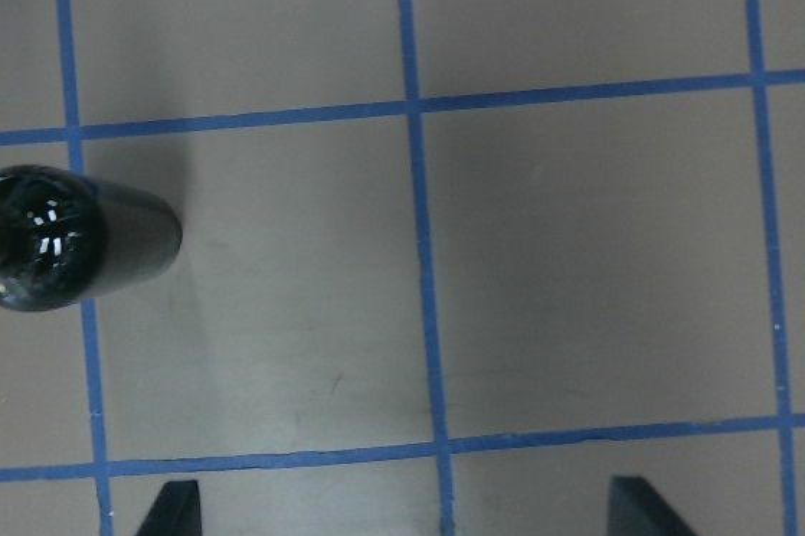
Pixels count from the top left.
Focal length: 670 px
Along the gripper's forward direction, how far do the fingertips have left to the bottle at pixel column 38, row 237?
~13.6 cm
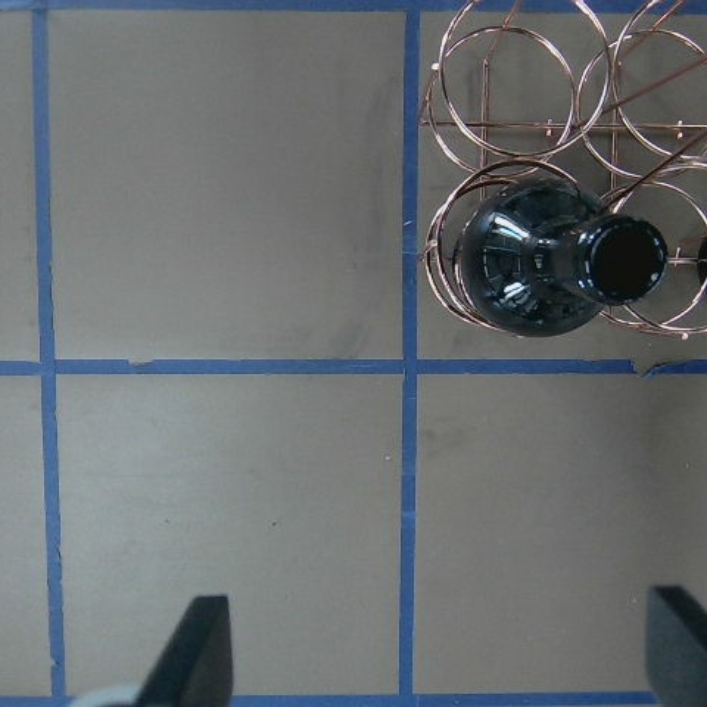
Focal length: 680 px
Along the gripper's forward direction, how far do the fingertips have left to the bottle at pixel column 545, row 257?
~11.0 cm
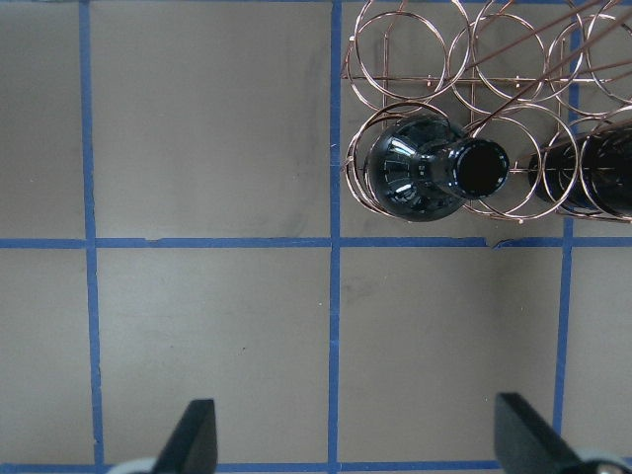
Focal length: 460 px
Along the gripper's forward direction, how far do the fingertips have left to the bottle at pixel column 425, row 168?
~10.9 cm
